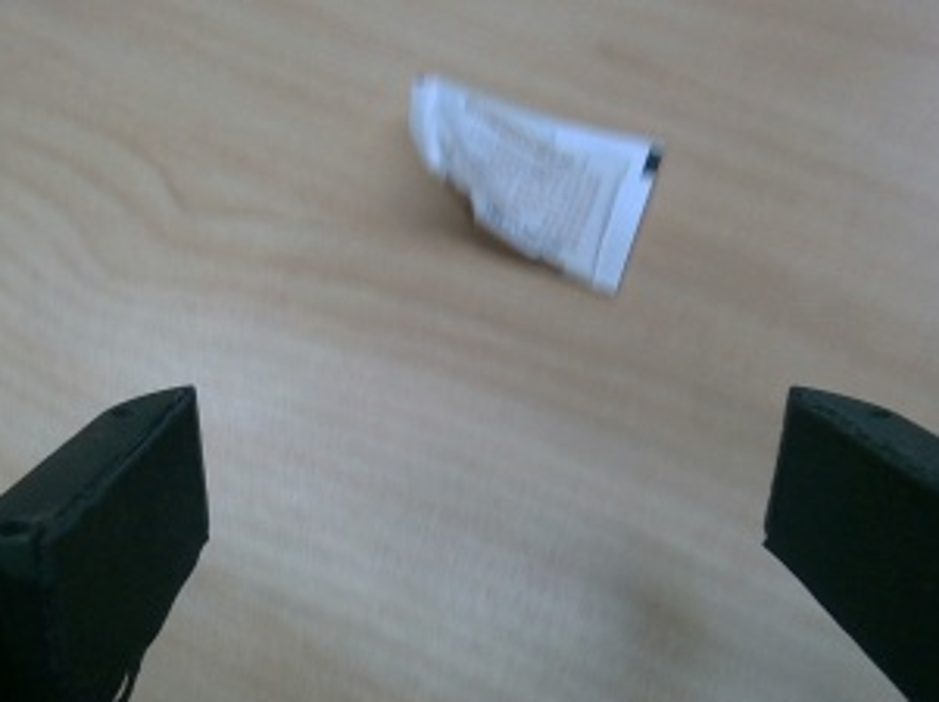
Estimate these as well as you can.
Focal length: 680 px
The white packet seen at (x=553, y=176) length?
around 6 centimeters
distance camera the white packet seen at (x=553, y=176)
around 17 centimeters
